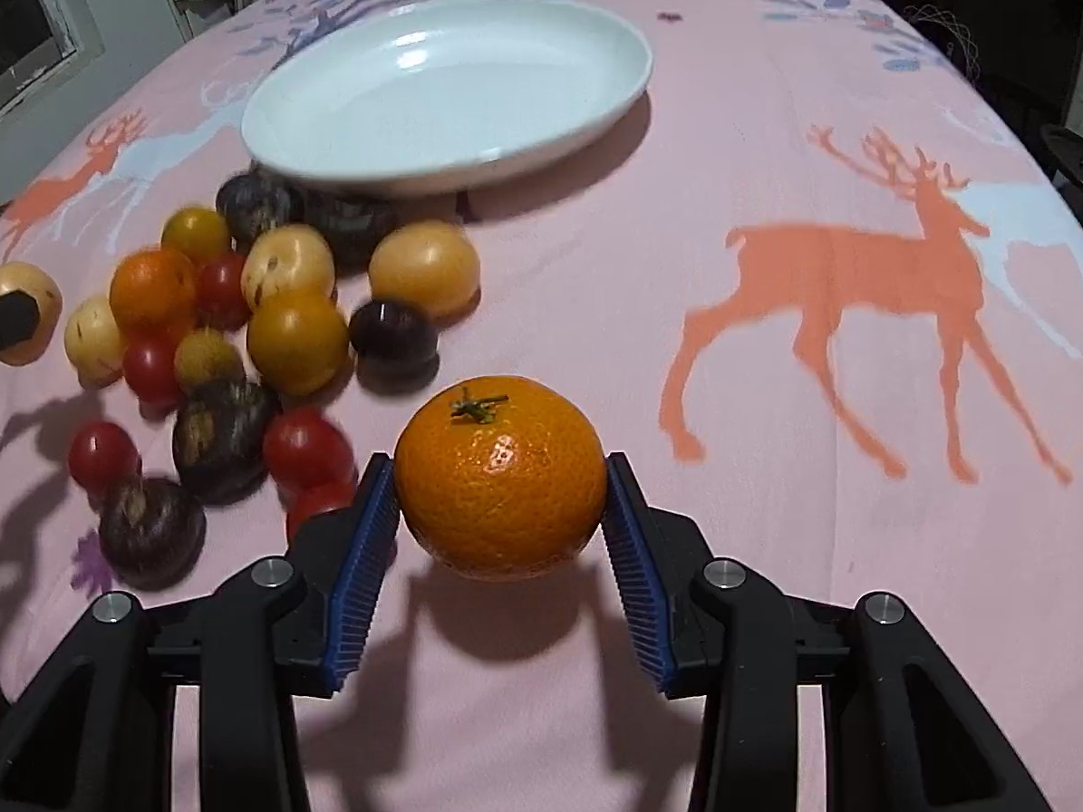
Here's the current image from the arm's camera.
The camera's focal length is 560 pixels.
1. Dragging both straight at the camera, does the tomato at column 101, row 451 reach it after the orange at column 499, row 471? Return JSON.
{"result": "yes"}
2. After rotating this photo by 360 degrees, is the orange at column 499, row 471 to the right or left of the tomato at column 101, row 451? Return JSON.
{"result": "right"}
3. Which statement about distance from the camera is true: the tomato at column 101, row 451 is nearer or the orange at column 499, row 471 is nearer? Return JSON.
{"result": "the orange is nearer"}
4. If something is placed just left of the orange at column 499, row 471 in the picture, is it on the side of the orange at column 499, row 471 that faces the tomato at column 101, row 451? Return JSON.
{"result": "yes"}
